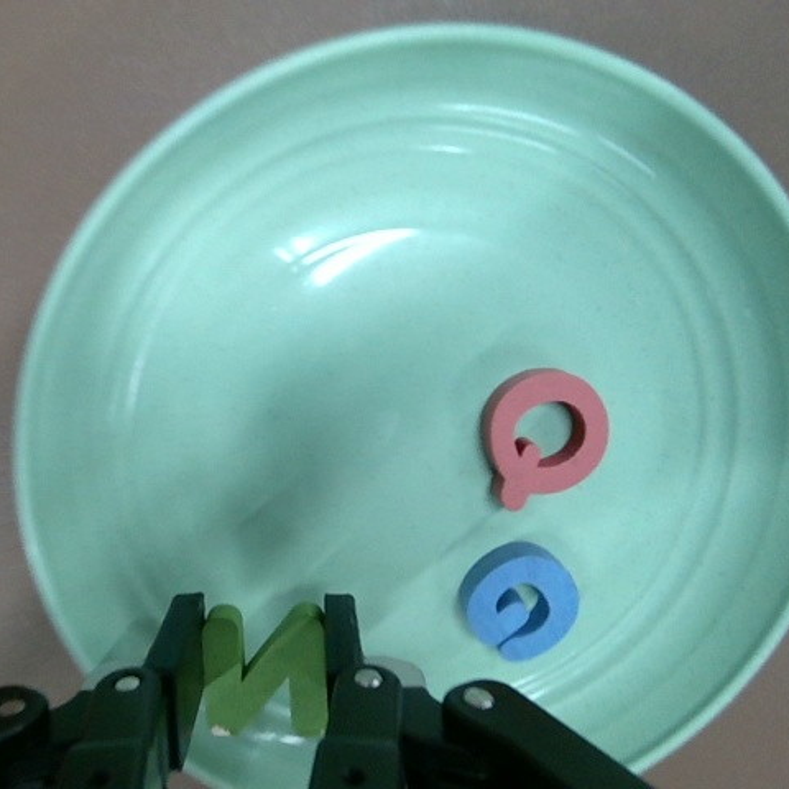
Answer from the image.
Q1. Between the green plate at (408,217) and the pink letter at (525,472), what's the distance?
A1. About 7.3 centimetres.

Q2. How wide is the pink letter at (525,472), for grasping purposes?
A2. 3.2 centimetres

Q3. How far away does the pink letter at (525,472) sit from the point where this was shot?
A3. I'd estimate 16.9 centimetres.

